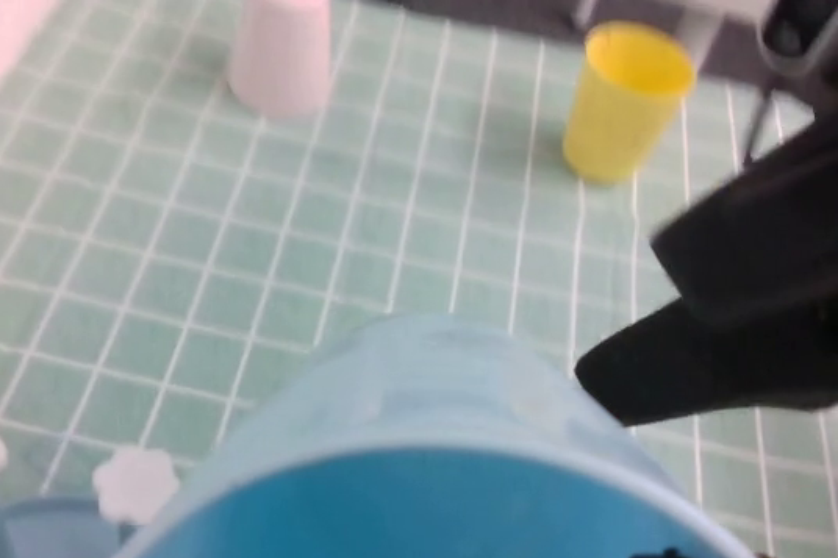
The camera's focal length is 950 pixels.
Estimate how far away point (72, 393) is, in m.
0.532
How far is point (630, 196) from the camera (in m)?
0.712
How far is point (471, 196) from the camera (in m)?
0.685
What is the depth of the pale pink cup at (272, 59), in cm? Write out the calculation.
Real size ≈ 7.4 cm
Edge pixels: (229, 59), (329, 59)
Apparent size = 329 − 229 = 100 px
Distance from the camera = focal length × real size ÷ apparent size = 950 × 7.4 ÷ 100 = 70.3 cm
